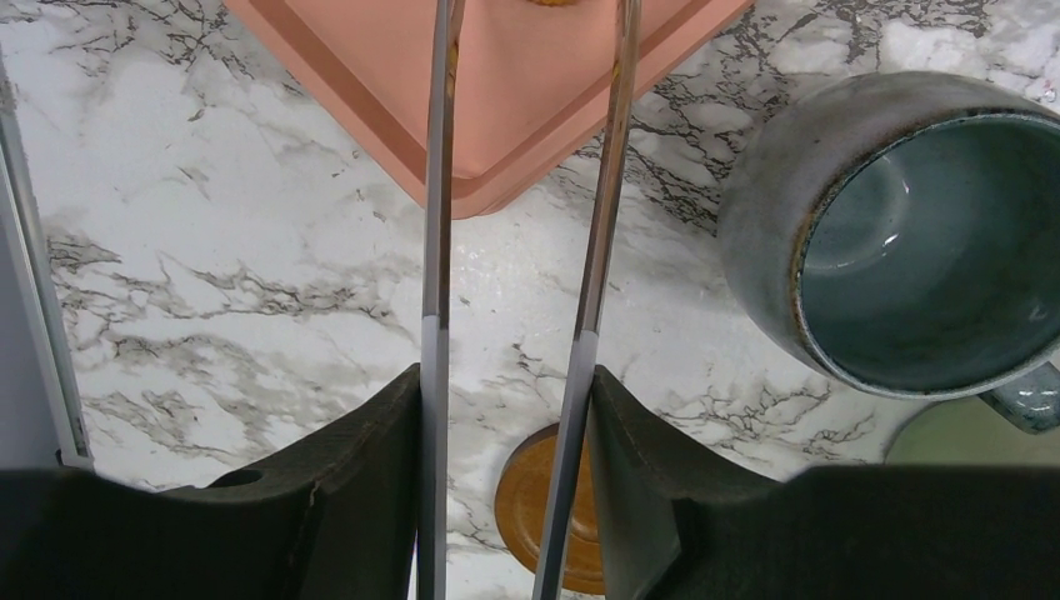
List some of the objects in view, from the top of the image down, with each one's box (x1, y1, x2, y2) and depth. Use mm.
pink tray: [226, 0, 751, 219]; 200 mm
dark green ceramic mug: [719, 72, 1060, 432]; 210 mm
light green round coaster: [886, 398, 1060, 466]; 226 mm
brown round coaster: [495, 425, 604, 595]; 280 mm

